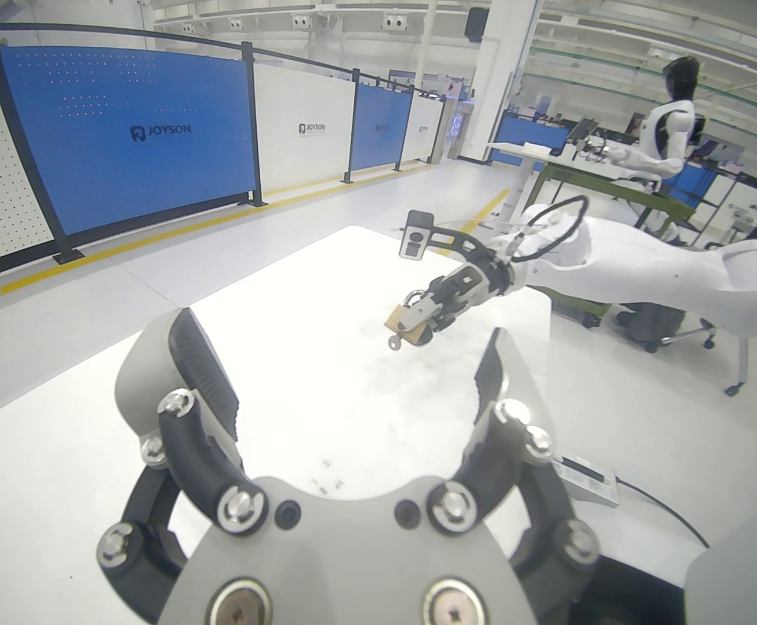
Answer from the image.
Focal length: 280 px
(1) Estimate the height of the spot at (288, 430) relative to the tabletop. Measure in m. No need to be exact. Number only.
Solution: 0.00
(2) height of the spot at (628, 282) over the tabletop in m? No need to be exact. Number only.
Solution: 0.20
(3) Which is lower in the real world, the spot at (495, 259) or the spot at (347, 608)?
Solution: spot at (495, 259)
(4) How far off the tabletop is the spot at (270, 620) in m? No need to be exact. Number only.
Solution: 0.27
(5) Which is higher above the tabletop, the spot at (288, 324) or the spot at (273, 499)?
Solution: spot at (273, 499)
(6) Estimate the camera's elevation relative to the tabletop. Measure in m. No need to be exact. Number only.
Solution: 0.33
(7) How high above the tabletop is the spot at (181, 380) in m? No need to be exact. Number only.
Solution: 0.26
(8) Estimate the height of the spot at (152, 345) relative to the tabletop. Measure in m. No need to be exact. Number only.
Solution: 0.27
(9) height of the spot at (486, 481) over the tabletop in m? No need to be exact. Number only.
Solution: 0.27
